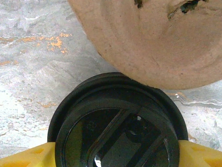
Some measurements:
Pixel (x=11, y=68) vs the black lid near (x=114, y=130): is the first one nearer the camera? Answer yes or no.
No.
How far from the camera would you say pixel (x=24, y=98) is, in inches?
About 5.1 in.
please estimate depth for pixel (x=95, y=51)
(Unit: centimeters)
About 12.1 cm.
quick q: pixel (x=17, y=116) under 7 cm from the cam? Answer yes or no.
No.
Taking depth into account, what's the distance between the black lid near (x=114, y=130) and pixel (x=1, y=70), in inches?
About 4.0 in.
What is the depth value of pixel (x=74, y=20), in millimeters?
About 116 mm.
